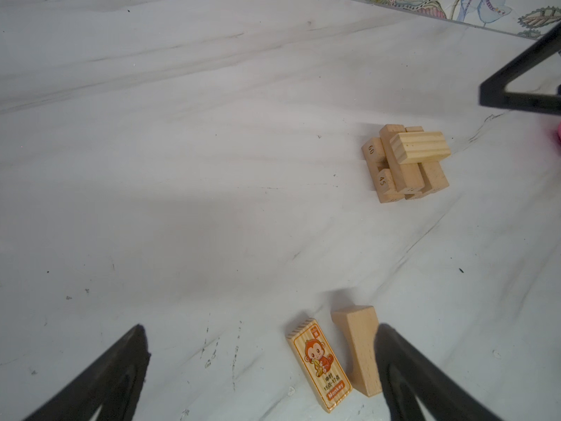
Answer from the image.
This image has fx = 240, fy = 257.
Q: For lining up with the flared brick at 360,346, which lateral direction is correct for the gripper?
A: Right
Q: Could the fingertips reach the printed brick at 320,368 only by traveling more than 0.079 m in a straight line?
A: Yep
